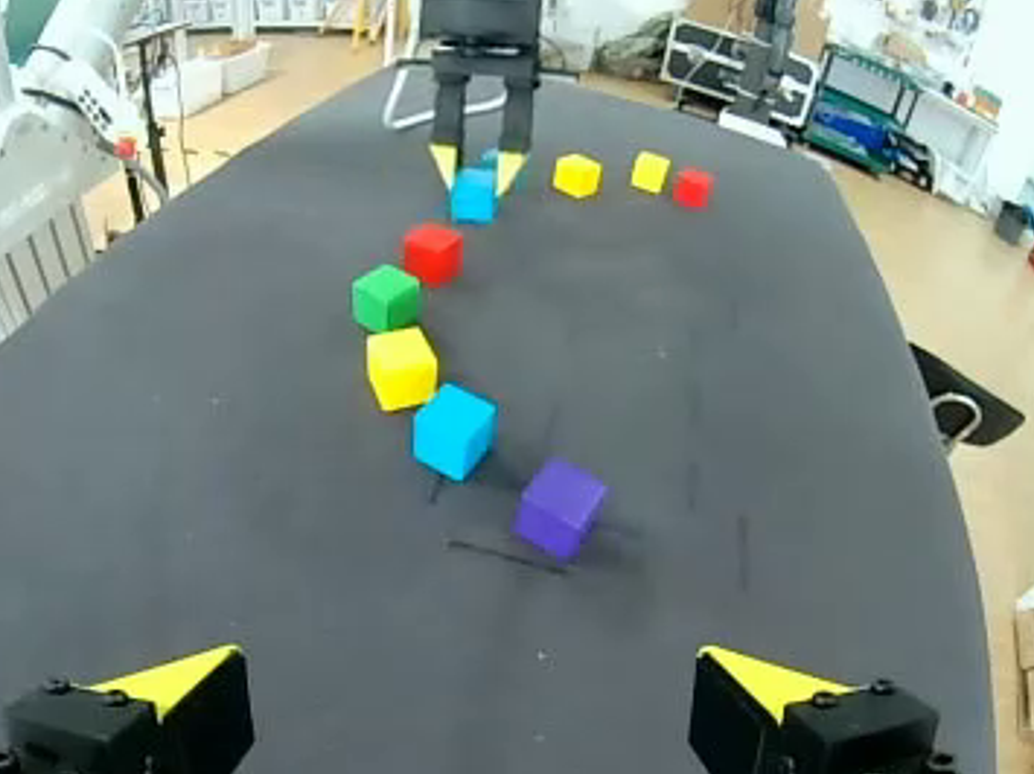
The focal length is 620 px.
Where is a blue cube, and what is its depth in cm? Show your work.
Position in the image: (452, 435)
Opposite edges: (433, 470), (471, 395)
Apparent size = √((471 - 433)² + (470 - 395)²) = 84 px
Physical size ≈ 4.2 cm
Depth = focal length · physical size / apparent size = 620 · 4.2 / 84 = 31.0 cm
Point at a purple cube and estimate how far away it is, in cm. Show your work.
Position in the image: (563, 499)
Opposite edges: (538, 544), (578, 470)
Apparent size = √((578 - 538)² + (544 - 470)²) = 84 px
Physical size ≈ 3.8 cm
Depth = focal length · physical size / apparent size = 620 · 3.8 / 84 = 28.0 cm
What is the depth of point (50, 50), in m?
0.501
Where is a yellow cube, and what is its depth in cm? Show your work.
Position in the image: (400, 362)
Opposite edges: (395, 333), (409, 405)
Apparent size = √((409 - 395)² + (405 - 333)²) = 73 px
Physical size ≈ 3.9 cm
Depth = focal length · physical size / apparent size = 620 · 3.9 / 73 = 33.1 cm
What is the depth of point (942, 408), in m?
0.831
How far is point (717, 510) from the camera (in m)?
0.310
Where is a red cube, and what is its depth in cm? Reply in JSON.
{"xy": [432, 245], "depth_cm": 40.2}
